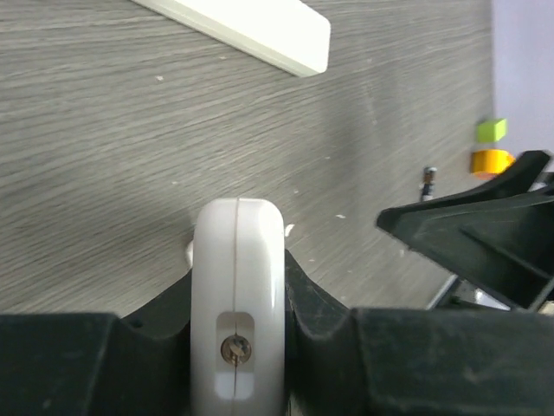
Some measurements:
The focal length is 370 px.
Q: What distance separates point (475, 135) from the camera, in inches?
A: roughly 22 in
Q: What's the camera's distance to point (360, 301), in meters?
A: roughly 0.34 m
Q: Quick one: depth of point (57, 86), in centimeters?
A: roughly 15 cm
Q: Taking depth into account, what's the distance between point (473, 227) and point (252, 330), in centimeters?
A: roughly 19 cm
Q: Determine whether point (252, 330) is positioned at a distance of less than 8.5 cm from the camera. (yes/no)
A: yes
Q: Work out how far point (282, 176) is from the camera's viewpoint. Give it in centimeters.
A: roughly 26 cm
